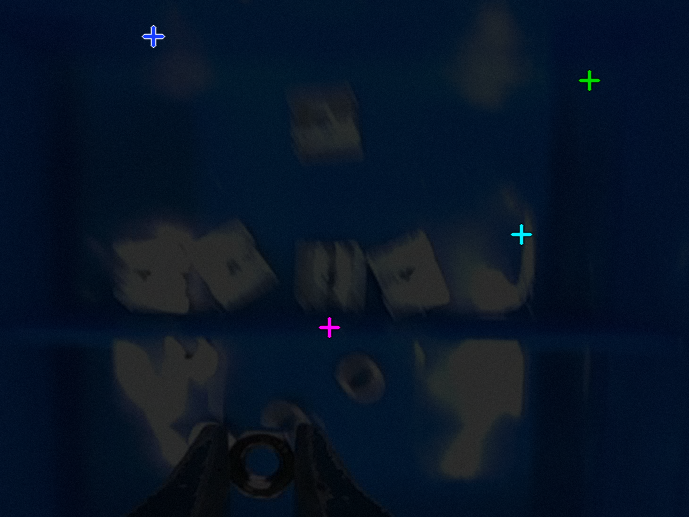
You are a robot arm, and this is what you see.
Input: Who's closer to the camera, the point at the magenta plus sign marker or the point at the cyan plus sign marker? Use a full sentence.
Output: The nearer to the camera, of the point at the magenta plus sign marker and the point at the cyan plus sign marker, is the point at the magenta plus sign marker.
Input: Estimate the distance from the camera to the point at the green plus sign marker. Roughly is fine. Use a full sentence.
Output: The depth at the point at the green plus sign marker is 24 centimeters.
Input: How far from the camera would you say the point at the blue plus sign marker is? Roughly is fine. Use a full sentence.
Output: Along the camera's viewing axis, the point at the blue plus sign marker is 21 centimeters out.
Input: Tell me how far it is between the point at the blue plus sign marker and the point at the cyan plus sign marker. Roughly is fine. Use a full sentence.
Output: distance from the point at the blue plus sign marker to the point at the cyan plus sign marker is roughly 13 centimeters
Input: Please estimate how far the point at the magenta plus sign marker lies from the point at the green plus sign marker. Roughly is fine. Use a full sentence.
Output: Going straight from the point at the magenta plus sign marker to the point at the green plus sign marker covers 11 centimeters.
